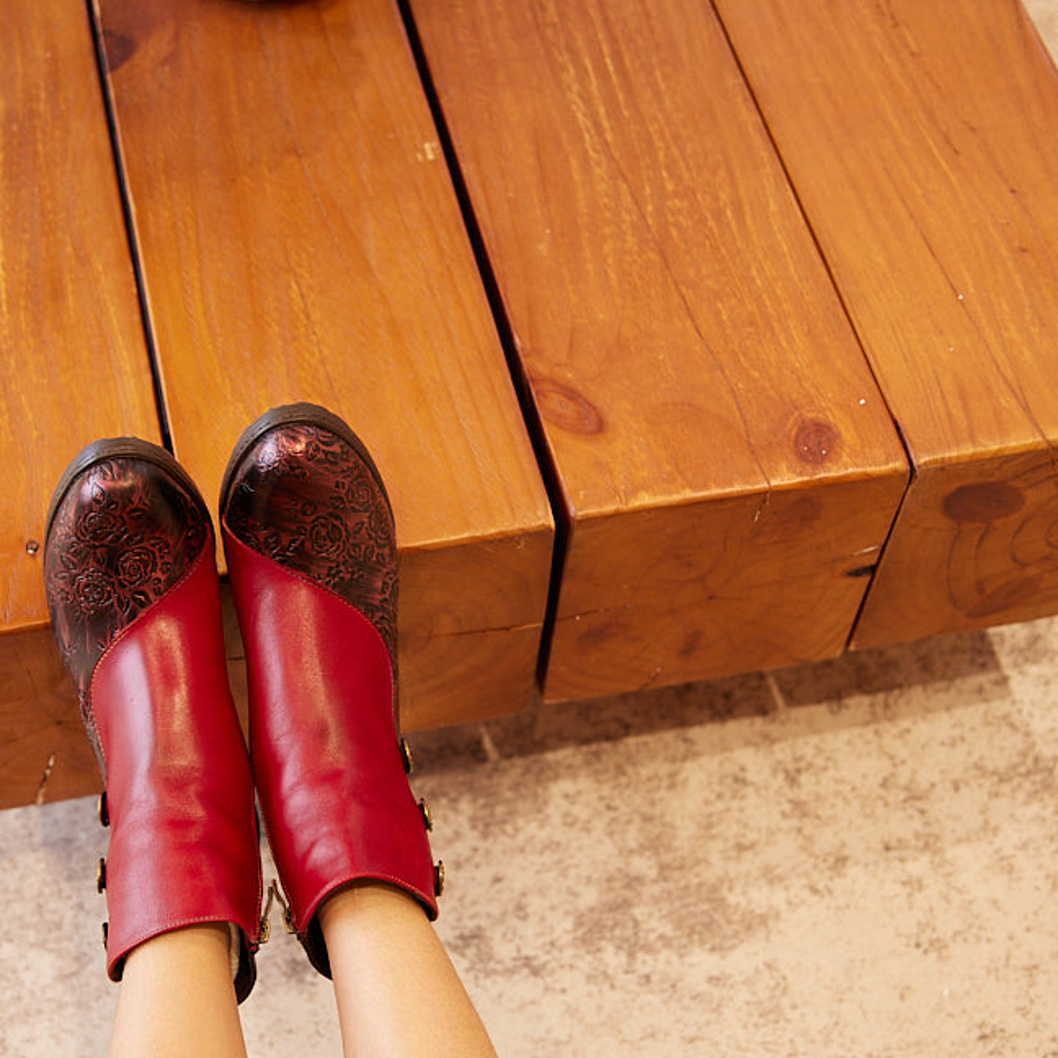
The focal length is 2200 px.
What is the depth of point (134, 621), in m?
1.01
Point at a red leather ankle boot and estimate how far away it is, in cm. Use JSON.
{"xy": [322, 663], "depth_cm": 101.5}
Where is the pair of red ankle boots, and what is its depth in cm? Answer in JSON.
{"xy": [291, 681], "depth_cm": 101.5}
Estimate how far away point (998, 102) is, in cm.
115.2
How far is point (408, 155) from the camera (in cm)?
114.0
